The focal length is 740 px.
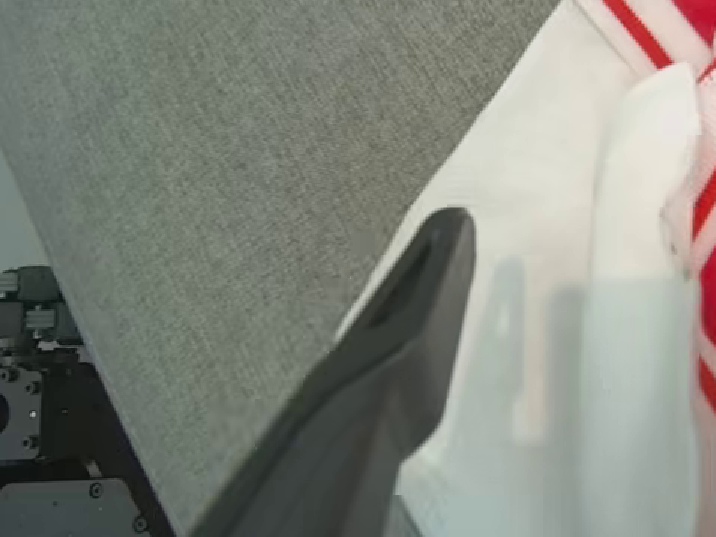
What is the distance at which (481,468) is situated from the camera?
14.8 cm

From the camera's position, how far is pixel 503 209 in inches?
5.90

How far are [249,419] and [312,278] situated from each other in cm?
3.2

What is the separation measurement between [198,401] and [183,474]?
16 mm

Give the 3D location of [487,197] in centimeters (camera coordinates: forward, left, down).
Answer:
(15.1, -2.6, -1.4)

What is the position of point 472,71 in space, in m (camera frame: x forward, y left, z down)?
(0.155, -0.023, -0.042)

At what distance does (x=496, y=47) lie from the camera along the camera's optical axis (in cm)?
15.2

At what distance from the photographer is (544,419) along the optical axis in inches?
5.65

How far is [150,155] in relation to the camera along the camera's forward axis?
185 mm

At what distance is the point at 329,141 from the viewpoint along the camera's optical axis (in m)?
0.167

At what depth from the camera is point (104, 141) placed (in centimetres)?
19.1

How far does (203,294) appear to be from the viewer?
0.586 ft

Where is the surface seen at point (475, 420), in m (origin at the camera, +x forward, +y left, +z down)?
(0.149, -0.023, 0.030)

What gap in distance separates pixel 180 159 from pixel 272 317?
0.042 m

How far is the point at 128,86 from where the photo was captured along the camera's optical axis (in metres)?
0.189
